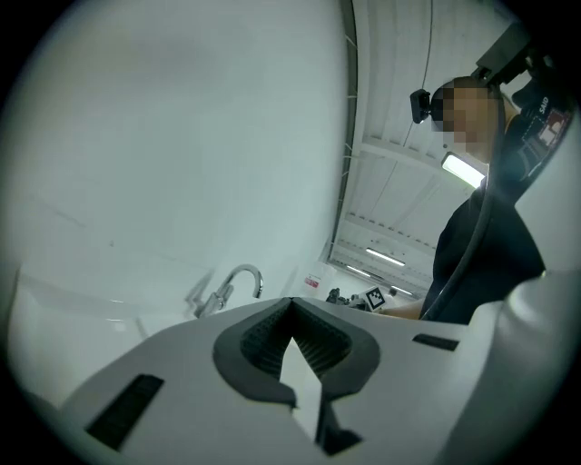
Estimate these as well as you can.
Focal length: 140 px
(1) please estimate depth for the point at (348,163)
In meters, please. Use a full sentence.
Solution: From the lens, the point at (348,163) is about 1.807 m away.
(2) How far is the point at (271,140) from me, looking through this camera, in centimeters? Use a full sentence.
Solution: The estimated depth of the point at (271,140) from the camera is 46.7 cm.
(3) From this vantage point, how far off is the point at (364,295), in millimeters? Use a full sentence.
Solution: Relative to the camera, the point at (364,295) sits at a depth of 347 mm.
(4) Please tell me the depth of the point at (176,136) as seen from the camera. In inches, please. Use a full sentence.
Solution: The range from the camera to the point at (176,136) is 8.0 in.
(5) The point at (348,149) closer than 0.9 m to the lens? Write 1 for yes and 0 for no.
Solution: 0
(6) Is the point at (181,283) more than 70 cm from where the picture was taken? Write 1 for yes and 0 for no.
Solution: 0
